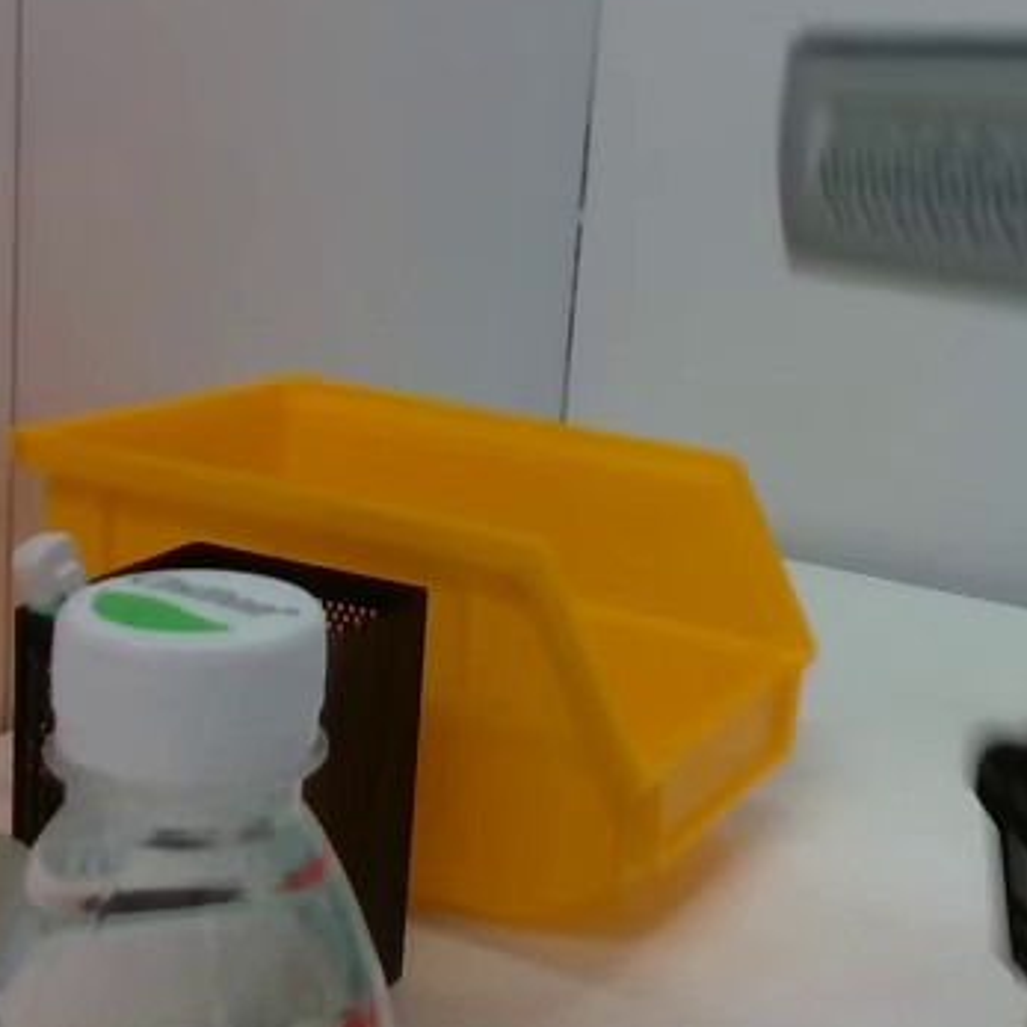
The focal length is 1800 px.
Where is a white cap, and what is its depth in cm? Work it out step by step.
Pixel: (184, 670)
Endpoints: (51, 677), (324, 677)
Apparent size = 324 - 51 = 273 px
Real size ~ 3.1 cm
Depth = focal length * real size / apparent size = 1800 * 3.1 / 273 = 20.4 cm
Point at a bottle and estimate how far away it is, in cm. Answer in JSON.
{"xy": [179, 987], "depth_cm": 21.8}
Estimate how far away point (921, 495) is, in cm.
93.3
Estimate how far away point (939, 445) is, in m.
0.926
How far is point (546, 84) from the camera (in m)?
0.901
